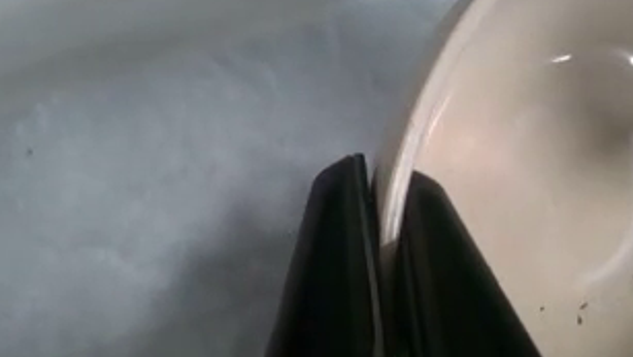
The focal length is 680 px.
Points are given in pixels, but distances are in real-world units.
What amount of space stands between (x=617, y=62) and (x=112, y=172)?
21.82 inches

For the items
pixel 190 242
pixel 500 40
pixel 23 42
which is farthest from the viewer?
pixel 190 242

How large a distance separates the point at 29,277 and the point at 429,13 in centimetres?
46.7

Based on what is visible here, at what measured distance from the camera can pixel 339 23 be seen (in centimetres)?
66.9

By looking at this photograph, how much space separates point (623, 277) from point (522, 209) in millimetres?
35

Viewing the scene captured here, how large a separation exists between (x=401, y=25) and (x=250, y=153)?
0.196 metres

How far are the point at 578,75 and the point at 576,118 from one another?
0.42 inches

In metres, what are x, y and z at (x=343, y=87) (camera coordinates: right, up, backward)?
(0.027, 0.089, -0.667)

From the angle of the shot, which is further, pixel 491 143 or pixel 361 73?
pixel 361 73

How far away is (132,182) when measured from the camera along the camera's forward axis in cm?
65.0

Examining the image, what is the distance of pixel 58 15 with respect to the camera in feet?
1.273

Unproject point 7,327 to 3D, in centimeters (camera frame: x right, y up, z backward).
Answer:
(-29.6, -14.2, -63.7)

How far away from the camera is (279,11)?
0.523m

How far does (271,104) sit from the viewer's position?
26.09 inches

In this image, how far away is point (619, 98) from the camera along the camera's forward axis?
0.551 ft

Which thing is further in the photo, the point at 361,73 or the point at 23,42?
the point at 361,73

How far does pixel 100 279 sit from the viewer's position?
2.117 feet

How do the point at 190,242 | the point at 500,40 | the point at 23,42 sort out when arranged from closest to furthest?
the point at 500,40 → the point at 23,42 → the point at 190,242

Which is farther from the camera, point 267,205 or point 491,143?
point 267,205

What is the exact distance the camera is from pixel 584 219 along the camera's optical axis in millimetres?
171

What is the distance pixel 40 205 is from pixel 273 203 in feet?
0.728

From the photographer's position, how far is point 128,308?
25.49 inches

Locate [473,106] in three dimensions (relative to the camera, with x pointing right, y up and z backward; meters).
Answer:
(0.036, 0.017, -0.155)
